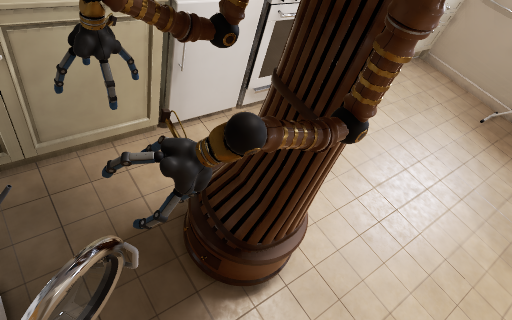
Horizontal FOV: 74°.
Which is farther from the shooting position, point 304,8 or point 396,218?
point 396,218

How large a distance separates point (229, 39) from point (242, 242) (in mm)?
826

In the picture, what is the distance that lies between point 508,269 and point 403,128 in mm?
1281

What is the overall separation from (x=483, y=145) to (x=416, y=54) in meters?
1.409

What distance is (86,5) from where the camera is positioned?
81.0 centimetres

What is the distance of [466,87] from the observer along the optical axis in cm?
372.5

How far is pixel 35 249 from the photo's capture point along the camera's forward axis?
59.71 inches

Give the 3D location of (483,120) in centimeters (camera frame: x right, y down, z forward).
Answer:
(223.8, -38.9, 331.4)

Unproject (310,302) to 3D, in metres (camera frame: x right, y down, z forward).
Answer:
(0.271, 0.709, 1.675)

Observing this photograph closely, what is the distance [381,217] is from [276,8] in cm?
144.7

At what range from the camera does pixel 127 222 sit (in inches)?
67.38

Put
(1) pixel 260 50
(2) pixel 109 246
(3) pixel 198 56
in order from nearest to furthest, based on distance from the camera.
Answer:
(2) pixel 109 246 → (3) pixel 198 56 → (1) pixel 260 50

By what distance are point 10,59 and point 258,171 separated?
1.098 meters

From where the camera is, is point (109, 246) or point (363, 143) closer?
point (109, 246)

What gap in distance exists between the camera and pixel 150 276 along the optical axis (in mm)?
1565

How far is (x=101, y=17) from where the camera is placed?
0.855m

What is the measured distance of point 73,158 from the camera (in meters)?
1.881

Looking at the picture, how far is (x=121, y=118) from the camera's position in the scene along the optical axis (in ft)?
6.268

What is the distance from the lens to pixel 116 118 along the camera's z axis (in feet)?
6.198

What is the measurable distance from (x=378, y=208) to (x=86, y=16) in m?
1.966

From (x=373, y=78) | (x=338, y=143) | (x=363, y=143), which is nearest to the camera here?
(x=373, y=78)

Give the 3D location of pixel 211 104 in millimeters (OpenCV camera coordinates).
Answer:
(-302, -377, 2287)

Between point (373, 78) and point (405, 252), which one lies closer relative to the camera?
point (373, 78)
